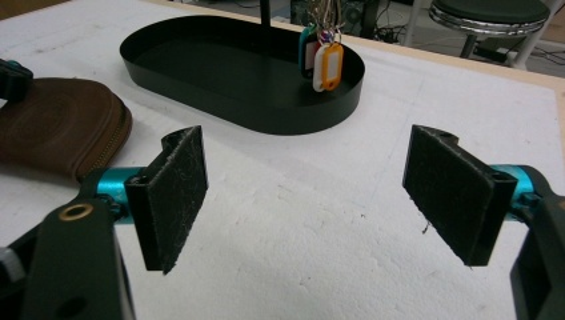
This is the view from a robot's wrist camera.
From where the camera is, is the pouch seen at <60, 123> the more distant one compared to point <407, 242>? Yes
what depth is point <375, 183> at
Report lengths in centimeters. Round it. Roughly 22cm.
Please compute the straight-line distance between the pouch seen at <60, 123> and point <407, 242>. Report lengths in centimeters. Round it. It's about 27cm.
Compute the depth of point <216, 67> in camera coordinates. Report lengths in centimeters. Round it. About 36cm.
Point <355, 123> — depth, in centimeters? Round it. Approximately 27cm.
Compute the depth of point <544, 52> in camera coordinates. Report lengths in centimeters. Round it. It's about 175cm away.
